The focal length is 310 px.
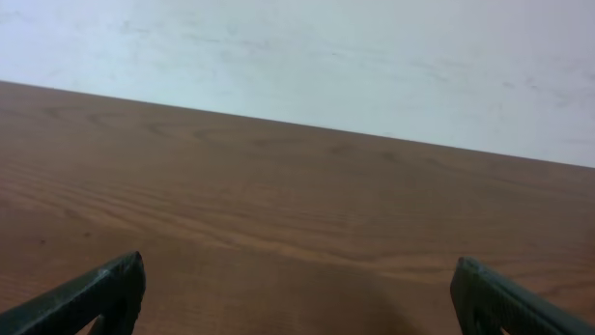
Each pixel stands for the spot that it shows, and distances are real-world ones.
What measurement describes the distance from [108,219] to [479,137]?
0.60 metres

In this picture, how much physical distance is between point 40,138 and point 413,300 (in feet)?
1.85

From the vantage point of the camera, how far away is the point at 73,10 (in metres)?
0.58

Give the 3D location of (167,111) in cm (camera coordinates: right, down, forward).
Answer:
(-25.5, -11.0, 61.3)

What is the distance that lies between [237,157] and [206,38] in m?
0.24

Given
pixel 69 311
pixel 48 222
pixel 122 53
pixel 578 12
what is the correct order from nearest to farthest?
pixel 69 311 → pixel 48 222 → pixel 578 12 → pixel 122 53

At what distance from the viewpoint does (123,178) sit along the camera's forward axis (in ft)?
1.35

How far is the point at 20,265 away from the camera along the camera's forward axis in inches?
11.11

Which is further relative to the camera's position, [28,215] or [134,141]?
[134,141]

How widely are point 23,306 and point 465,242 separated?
399mm

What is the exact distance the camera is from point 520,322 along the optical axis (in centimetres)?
6.8

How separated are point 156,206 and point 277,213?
0.14 metres

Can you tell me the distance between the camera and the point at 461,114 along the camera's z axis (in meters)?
0.56

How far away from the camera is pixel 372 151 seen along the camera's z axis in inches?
21.68

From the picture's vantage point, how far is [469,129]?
22.35 inches

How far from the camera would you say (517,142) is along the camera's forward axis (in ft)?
1.87

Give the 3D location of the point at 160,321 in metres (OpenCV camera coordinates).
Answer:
(-0.110, 0.124, 0.251)

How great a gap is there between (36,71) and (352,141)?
671mm

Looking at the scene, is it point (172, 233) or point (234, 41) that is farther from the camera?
point (234, 41)

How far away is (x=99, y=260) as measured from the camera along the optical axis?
0.30 m

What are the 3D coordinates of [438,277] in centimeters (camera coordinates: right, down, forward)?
(14.3, 11.2, 31.7)

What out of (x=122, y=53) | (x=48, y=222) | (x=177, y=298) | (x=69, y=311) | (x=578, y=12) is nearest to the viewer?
(x=69, y=311)

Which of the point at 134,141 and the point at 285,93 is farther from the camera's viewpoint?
the point at 285,93
